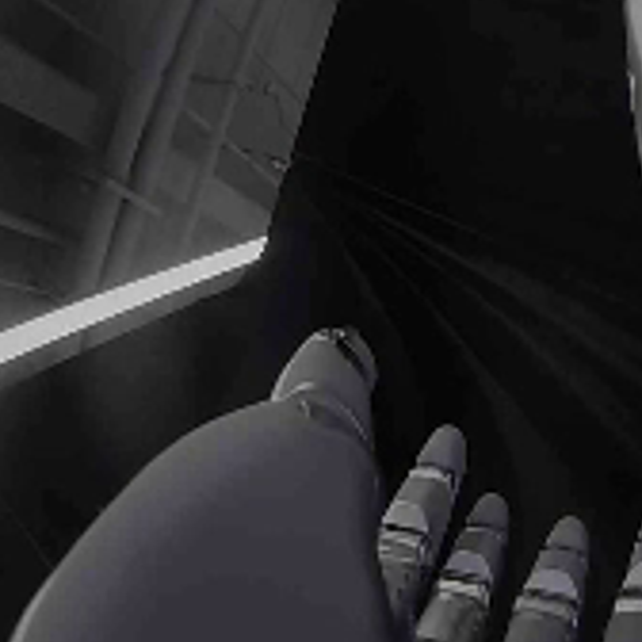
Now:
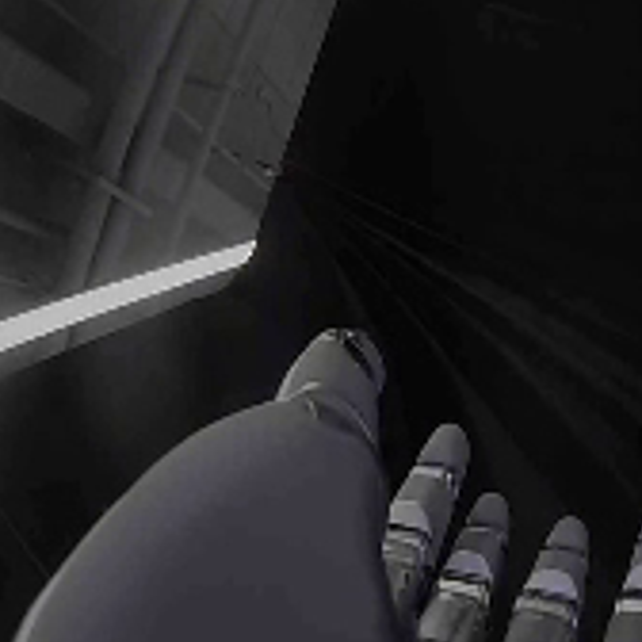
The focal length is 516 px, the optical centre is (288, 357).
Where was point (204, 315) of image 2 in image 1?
[216, 312]
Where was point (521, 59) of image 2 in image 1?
[531, 39]
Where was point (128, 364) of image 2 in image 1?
[139, 365]
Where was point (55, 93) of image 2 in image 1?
[62, 97]
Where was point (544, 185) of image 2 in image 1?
[558, 167]
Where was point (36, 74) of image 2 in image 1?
[42, 79]
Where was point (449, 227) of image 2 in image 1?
[462, 213]
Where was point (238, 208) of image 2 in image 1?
[249, 204]
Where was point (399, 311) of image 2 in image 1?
[413, 301]
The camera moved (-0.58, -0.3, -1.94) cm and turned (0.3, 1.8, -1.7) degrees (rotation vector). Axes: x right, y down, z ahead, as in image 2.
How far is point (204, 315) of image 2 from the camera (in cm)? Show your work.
In image 1: (216, 312)
Lens distortion: too large to triangulate
Depth by eye ≈ 124.3 cm
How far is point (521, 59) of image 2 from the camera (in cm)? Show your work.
In image 1: (531, 39)
Lens distortion: too large to triangulate
Depth by eye ≈ 118.3 cm
